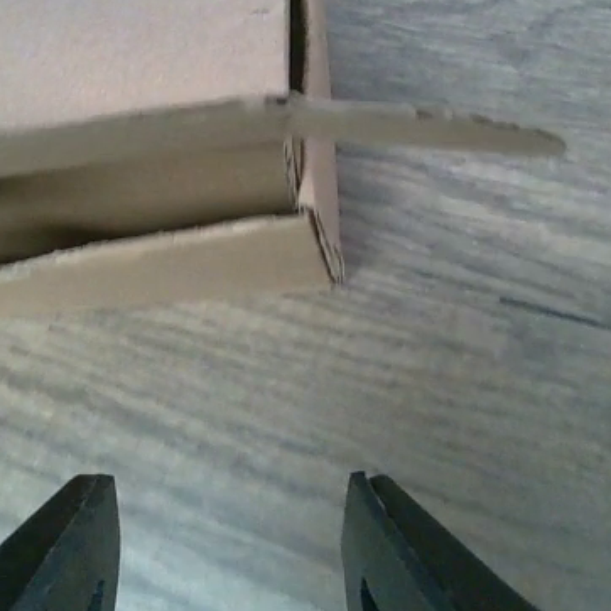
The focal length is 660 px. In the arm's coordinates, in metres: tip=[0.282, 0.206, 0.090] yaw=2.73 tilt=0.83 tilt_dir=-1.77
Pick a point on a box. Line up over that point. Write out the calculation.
Box: pixel (17, 58)
Spot straight below the gripper: (298, 521)
Gap right in the image ≈ -0.051 m
Gap up in the image ≈ 0.096 m
Image right, in the arm's axes = (cos(yaw), sin(yaw)) = (cos(2.73), sin(2.73)) = (-0.916, 0.400)
Image up, in the arm's axes = (-sin(yaw), cos(yaw)) = (-0.400, -0.916)
Move = gap right * image right + gap up * image up = -0.051 * (-0.916, 0.400) + 0.096 * (-0.400, -0.916) = (0.008, -0.108) m
Target = tip + move = (0.282, 0.206) + (0.008, -0.108) = (0.290, 0.098) m
Distance to move = sqrt(0.008^2 + (-0.108)^2) = 0.108 m
Lined up already (within 0.02 m)? 0.108 >= 0.02, so no
